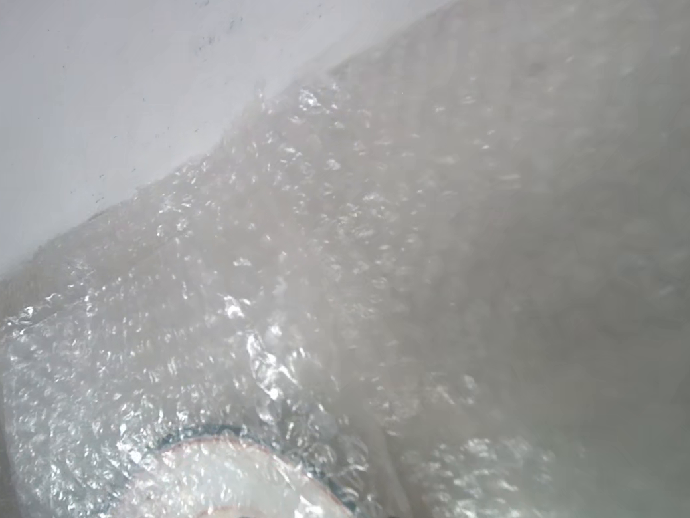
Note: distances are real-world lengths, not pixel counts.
Distance from the point at (473, 177) to the point at (649, 260)? No need to be exact. Write numbers in words. Answer: six centimetres
The point at (651, 356) — depth? No need to be exact. Write numbers in words. Answer: thirteen centimetres
Please report the distance between the lens and the point at (473, 177). No need to be exact. Write numbers in words. Answer: sixteen centimetres
Give the depth of the point at (254, 379) relative to the camera. No need to be exact. Write numbers in words. Answer: nineteen centimetres
Find the depth of the point at (557, 498). No need to be exact. Write numbers in words. Answer: thirteen centimetres
